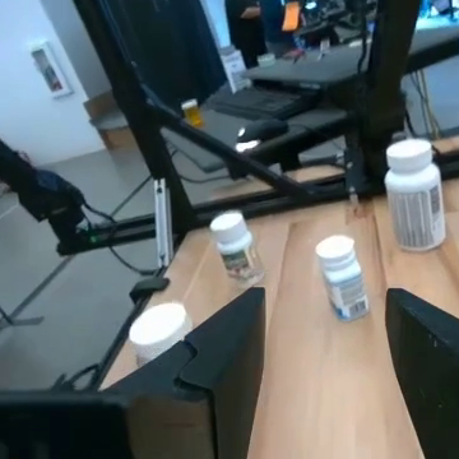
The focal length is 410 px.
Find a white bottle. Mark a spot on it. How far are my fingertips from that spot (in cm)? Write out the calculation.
Where the fingertips would meet: at (332, 302), depth ≈ 10.9 cm
White bottle: at (412, 177), depth ≈ 47.7 cm
Forward = object depth - fingertip depth = 47.7 - 10.9 = 36.8 cm
Right of the fingertips ≈ 12.9 cm
Down from the fingertips ≈ -8.2 cm
Total distance = √(forward² + right² + down²) = √(36.8² + 12.9² + (-8.2)²) = 39.8 cm
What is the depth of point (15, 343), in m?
2.122
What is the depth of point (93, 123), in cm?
519.7
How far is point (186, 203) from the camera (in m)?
0.735
